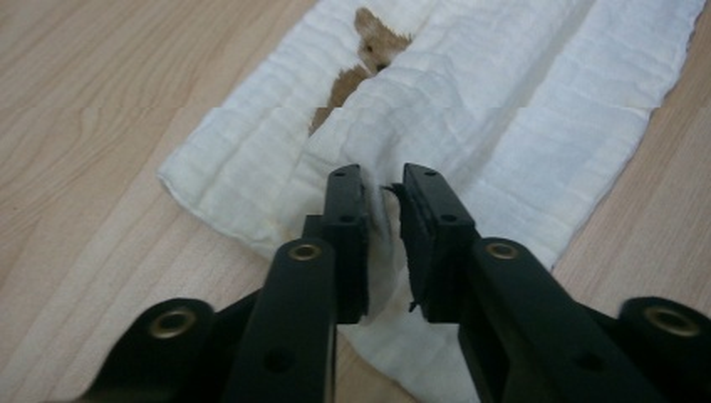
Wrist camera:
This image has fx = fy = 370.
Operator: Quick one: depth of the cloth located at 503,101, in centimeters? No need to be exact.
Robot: I'd estimate 14 centimeters.
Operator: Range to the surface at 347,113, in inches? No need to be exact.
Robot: Close to 5 inches.
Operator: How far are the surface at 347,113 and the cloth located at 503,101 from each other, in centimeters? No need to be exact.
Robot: roughly 6 centimeters
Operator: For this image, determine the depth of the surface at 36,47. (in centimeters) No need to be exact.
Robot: It's about 16 centimeters away.
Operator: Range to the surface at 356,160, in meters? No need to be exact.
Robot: It's 0.11 meters away.
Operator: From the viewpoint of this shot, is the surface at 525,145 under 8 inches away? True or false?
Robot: true
